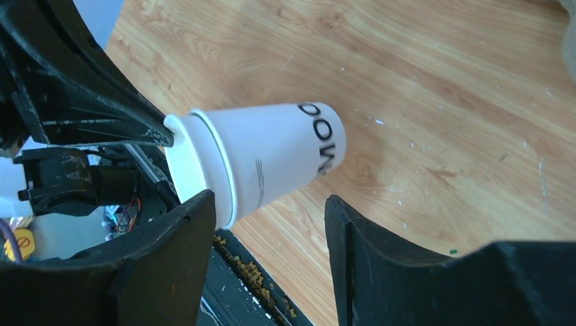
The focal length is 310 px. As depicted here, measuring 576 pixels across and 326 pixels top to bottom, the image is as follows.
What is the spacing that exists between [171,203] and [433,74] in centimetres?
37.9

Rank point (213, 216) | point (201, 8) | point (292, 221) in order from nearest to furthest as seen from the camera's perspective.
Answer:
point (213, 216) → point (292, 221) → point (201, 8)

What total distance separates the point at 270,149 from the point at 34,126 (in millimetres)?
149

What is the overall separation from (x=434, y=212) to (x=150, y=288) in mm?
255

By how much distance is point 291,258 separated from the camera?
342mm

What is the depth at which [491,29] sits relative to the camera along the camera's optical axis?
25.5cm

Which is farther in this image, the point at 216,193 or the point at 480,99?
the point at 480,99

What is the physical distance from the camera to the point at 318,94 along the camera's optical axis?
335 millimetres

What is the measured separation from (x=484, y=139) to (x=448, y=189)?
0.165 ft

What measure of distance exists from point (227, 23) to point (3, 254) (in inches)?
29.35

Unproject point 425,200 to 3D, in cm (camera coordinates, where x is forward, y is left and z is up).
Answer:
(27.6, -12.3, -3.4)

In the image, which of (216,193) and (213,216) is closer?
(213,216)

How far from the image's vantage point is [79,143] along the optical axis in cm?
20.5

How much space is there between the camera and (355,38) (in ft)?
1.035

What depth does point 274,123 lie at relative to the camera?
0.223m

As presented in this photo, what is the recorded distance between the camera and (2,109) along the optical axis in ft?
0.559

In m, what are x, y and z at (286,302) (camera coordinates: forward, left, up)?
(0.361, 0.002, -0.166)

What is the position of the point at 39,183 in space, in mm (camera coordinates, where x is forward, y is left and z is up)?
(354, 297, -25)

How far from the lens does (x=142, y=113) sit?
0.203 meters

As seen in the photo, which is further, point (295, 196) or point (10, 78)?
point (295, 196)

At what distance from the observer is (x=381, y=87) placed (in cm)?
30.0

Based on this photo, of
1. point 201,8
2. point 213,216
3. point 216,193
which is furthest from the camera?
point 201,8

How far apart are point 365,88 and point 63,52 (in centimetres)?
24.9
